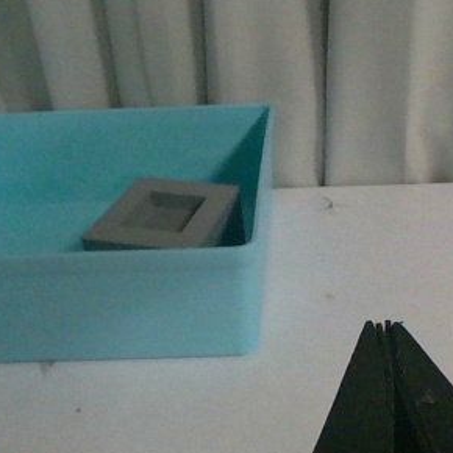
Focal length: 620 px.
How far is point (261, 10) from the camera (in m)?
0.550
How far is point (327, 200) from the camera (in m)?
0.634
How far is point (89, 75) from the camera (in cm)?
58.6
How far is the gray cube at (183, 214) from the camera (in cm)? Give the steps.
Physical span ≈ 9.6 cm
Edges: (103, 214), (231, 214)
Span in pixels = 231 − 103 = 128 px
Depth = focal length × physical span ÷ span in pixels = 620 × 9.6 ÷ 128 = 46.5 cm
